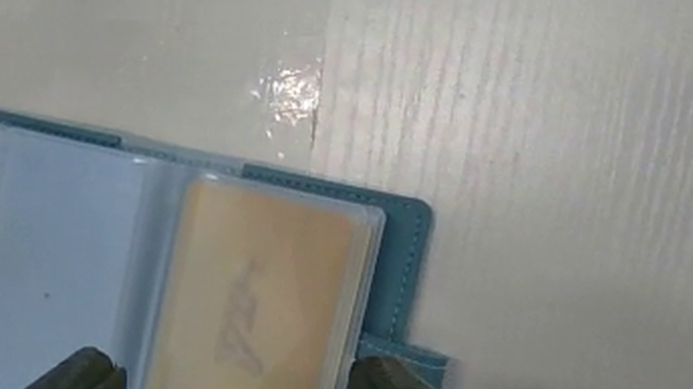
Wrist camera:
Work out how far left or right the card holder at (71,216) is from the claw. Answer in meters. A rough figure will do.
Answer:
left by 0.06
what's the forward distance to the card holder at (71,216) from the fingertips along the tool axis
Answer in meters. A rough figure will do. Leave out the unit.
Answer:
0.10
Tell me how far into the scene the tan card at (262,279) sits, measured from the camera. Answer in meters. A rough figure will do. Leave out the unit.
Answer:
0.24
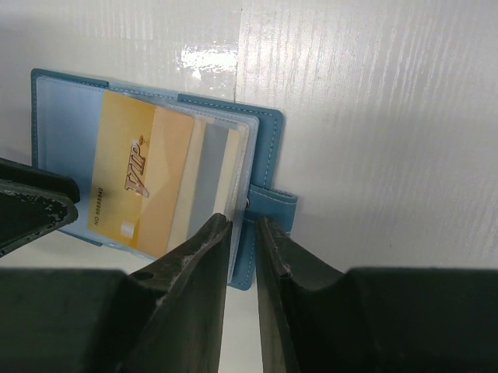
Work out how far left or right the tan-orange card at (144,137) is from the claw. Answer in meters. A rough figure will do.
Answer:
left by 0.05
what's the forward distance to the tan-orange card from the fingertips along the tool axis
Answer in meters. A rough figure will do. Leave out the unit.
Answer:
0.04
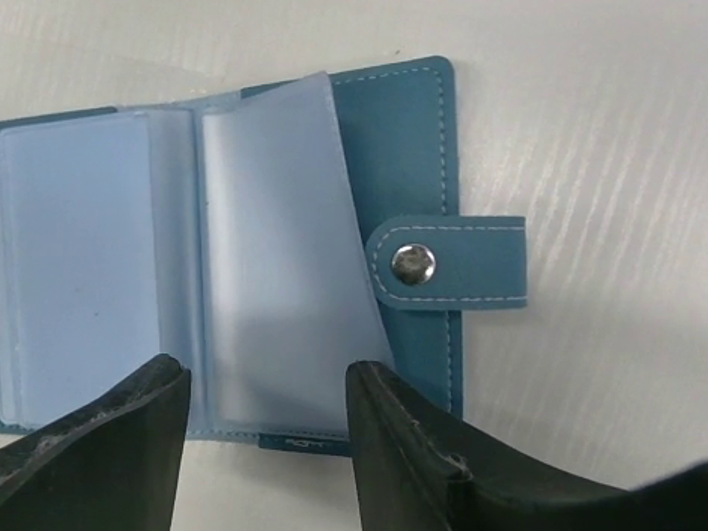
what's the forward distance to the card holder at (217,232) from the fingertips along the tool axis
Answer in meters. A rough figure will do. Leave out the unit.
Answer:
0.04
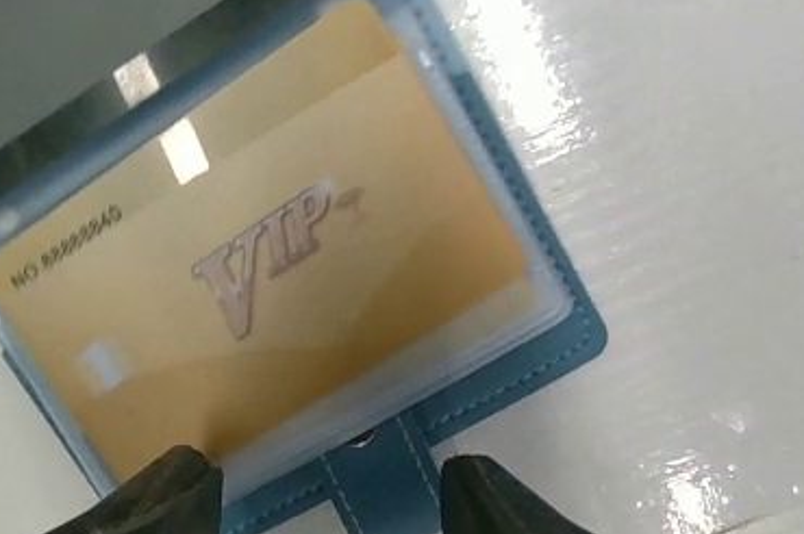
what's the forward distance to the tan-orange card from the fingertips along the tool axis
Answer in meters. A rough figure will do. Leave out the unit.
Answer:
0.03
